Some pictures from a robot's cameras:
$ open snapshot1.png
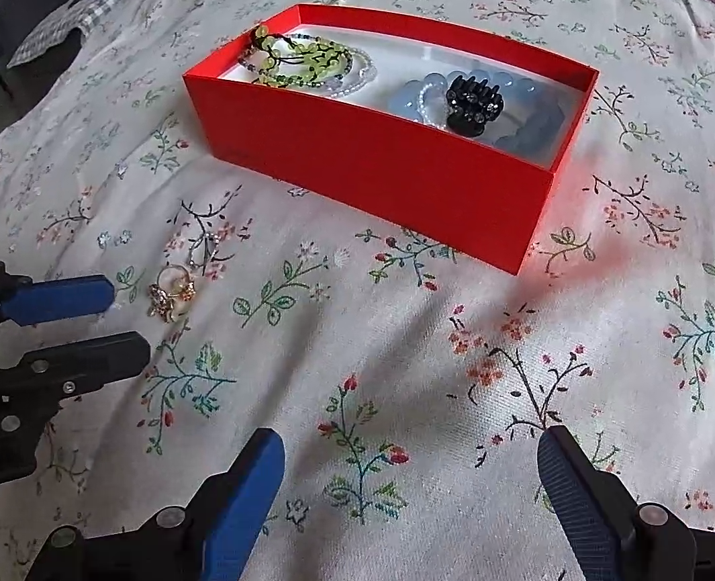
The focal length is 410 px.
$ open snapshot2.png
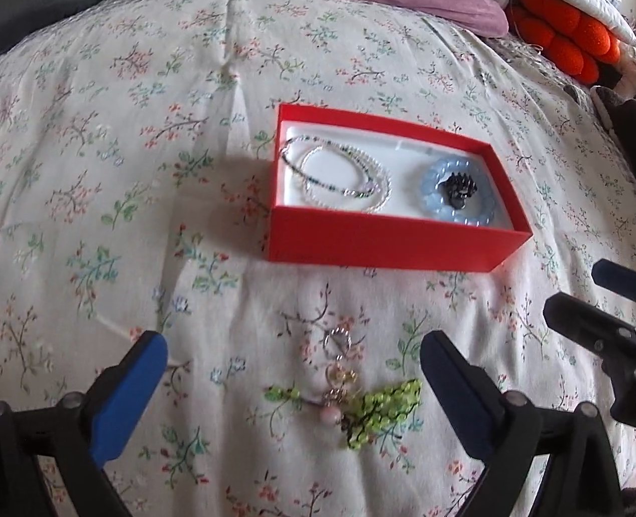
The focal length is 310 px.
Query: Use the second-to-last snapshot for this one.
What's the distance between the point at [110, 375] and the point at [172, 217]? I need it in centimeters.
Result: 9.4 centimeters
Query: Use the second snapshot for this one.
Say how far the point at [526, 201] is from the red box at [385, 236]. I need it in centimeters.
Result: 21.3 centimeters
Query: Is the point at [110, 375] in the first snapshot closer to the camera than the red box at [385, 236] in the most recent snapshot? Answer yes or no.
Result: yes
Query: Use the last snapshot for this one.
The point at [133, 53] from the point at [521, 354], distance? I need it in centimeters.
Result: 48.4 centimeters
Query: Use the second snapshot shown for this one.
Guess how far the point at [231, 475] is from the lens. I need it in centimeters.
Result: 13.1 centimeters
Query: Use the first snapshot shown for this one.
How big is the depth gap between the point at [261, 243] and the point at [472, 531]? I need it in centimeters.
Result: 7.2 centimeters
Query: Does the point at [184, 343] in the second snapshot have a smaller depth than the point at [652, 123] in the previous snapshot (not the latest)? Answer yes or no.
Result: yes
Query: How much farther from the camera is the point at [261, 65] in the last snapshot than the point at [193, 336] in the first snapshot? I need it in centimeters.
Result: 10.8 centimeters
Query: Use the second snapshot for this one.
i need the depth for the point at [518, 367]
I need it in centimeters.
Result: 18.6 centimeters
